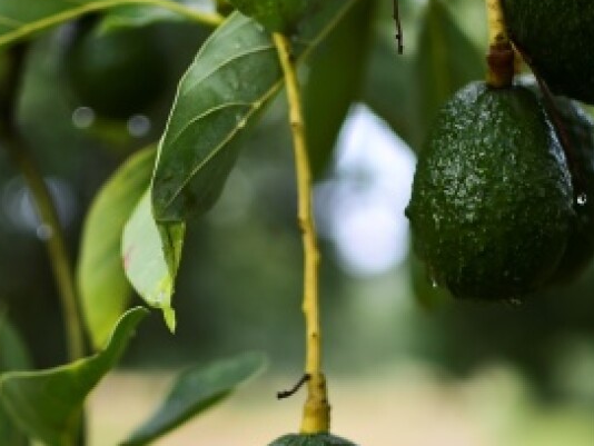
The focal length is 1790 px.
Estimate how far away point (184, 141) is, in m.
0.601
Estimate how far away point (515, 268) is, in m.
0.596
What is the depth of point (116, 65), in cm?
95.7
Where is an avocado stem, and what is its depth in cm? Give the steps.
Location: (309, 249)
Endpoints: (287, 38), (322, 432)
Apparent size = sqrt((322 - 287)^2 + (432 - 38)^2) = 396 px
Physical size ≈ 13.5 cm
Distance = focal length * physical size / apparent size = 1790 * 13.5 / 396 = 61.0 cm
